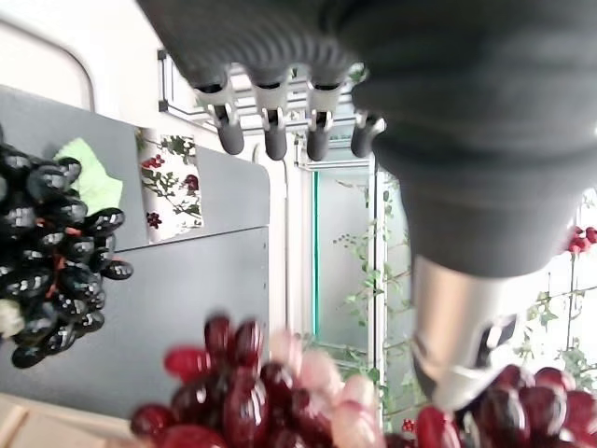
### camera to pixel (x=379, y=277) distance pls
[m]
0.848 meters

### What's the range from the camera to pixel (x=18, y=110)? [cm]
25.0 centimeters

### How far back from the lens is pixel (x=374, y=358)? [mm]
857 millimeters

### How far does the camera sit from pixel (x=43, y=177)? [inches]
7.4 inches

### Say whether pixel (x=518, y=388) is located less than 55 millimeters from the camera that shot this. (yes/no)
no

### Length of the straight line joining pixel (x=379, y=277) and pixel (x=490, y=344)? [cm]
80.1 centimeters

